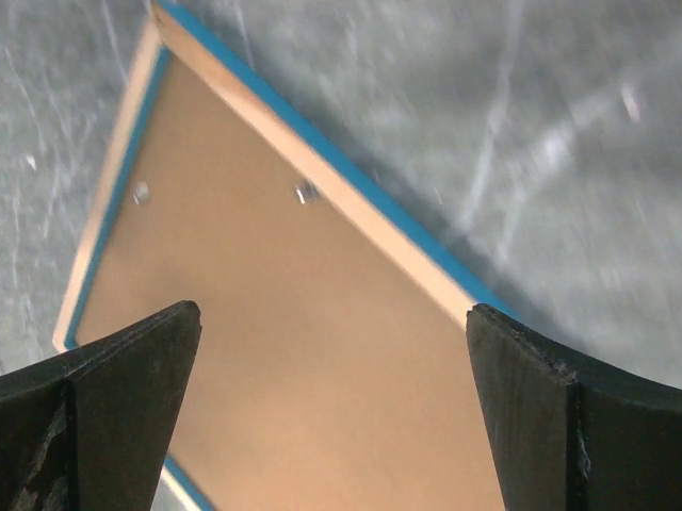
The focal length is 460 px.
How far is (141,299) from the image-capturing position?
0.375m

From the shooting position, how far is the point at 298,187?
26.5 cm

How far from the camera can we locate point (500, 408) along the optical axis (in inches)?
4.54

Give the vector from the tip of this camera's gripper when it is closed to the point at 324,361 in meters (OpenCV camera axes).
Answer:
(-0.008, 0.050, 0.146)

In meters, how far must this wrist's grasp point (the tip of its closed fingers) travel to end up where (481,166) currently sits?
0.108

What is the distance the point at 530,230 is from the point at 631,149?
5.1cm

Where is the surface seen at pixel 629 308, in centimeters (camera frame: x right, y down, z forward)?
(12.5, 2.3, 19.6)

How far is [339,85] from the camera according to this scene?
233 millimetres

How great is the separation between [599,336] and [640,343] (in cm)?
1.6

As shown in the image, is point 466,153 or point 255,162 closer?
point 466,153

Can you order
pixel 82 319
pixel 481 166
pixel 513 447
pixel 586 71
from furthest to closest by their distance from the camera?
pixel 82 319, pixel 481 166, pixel 586 71, pixel 513 447

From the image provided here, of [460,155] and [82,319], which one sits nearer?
[460,155]

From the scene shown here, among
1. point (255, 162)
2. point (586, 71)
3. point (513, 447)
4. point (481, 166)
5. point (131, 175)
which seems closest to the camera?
point (513, 447)

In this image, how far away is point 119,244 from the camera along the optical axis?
1.200ft

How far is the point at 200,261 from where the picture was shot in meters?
0.326

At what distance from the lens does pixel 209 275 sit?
0.327 metres

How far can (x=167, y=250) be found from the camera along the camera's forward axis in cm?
34.1

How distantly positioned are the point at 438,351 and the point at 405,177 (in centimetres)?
9.6

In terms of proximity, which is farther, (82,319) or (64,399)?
(82,319)

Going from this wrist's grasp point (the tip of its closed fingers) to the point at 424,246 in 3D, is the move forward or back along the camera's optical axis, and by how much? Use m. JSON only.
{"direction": "forward", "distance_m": 0.076}

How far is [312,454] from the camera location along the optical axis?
0.327 meters

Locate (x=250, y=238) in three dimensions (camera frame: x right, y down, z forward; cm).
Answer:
(-5.7, -1.1, 29.5)

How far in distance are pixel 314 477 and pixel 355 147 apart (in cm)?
23.7

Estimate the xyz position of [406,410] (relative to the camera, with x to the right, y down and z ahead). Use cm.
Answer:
(3.9, 9.2, 27.4)

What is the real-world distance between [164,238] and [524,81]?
0.260 meters

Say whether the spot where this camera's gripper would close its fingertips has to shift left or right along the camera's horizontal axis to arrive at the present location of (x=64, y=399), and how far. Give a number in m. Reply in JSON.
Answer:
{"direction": "left", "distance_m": 0.045}

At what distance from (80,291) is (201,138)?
214 millimetres
